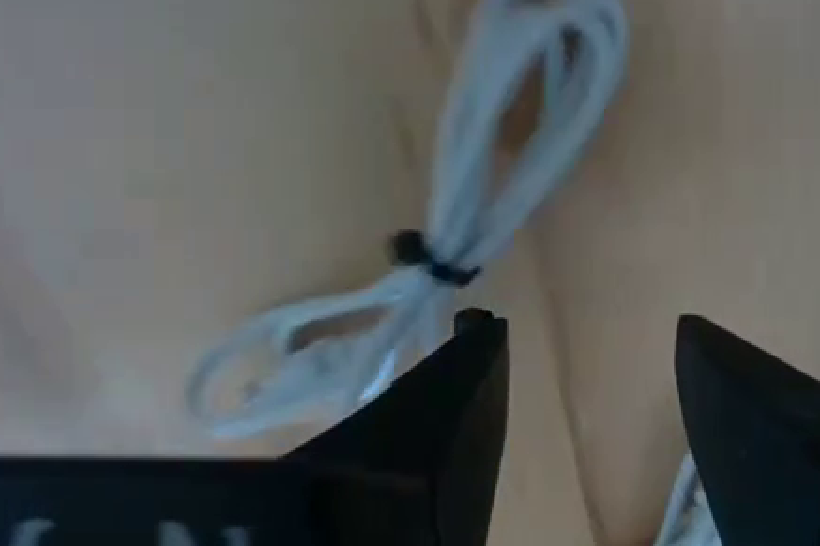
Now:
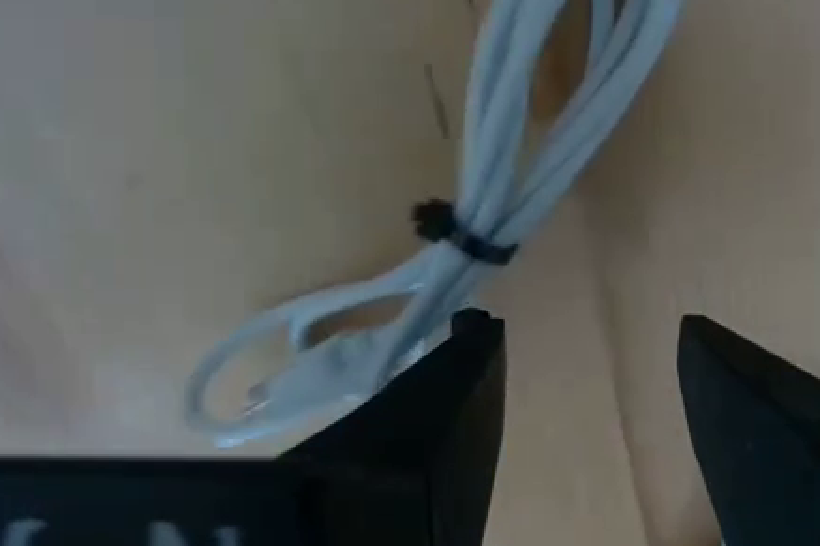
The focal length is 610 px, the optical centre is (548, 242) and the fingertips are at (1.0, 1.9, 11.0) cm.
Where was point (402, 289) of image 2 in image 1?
[377, 302]
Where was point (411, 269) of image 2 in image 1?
[386, 285]
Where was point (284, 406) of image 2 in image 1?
[273, 403]
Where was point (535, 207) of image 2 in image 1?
[496, 237]
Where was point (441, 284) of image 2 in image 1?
[414, 300]
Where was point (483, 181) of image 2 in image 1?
[451, 216]
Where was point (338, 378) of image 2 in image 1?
[322, 379]
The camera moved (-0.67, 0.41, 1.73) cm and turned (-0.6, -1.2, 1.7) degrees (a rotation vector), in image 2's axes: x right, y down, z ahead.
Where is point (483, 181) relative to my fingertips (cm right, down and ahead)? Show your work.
Same point in image 1: (451, 216)
Lens distortion: small
Corrected for the turn = (451, 216) rotated by (0.6, 1.2, -1.7) degrees = (463, 212)
Parallax in y = 212 - 181 = 31 px
Pixels from centre = 212 - 242 = -30 px
Depth = (focal length * move down - pixels from centre * move ahead) / parallax = (610 * 0.41 - (-30) * 1.73) / 31 = (250.1 - (-51.9)) / 31 = 302 / 31 = 9.7 cm
Right of the camera = (x - centre x) * depth / focal length = (483 - 548) * 9.7 / 610 = -1.0 cm
Down from the camera = (y - centre y) * depth / focal length = (181 - 242) * 9.7 / 610 = -1.0 cm
From the fingertips = (right, down, depth) - fingertips = (-1.0, -1.0, 9.7) - (1.0, 1.9, 11.0) = (-2.0, -2.9, -1.3) cm
Is that point where the fingertips would close? no
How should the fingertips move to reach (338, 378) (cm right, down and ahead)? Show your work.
Same point in image 1: (322, 379)
Lens distortion: small
Corrected for the turn = (322, 379) rotated by (0.6, 1.2, -1.7) degrees = (341, 378)
Parallax in x = 341 - 338 = 3 px, too small to triangulate
Estimated depth: about 11.4 cm
Right of the camera = (x - centre x) * depth / focal length = (338 - 548) * 11.4 / 610 = -3.9 cm
Down from the camera = (y - centre y) * depth / focal length = (378 - 242) * 11.4 / 610 = 2.5 cm
From the fingertips = (right, down, depth) - fingertips = (-3.9, 2.5, 11.4) - (1.0, 1.9, 11.0) = (-4.9, 0.6, 0.4) cm
Is that point where the fingertips would close? maybe
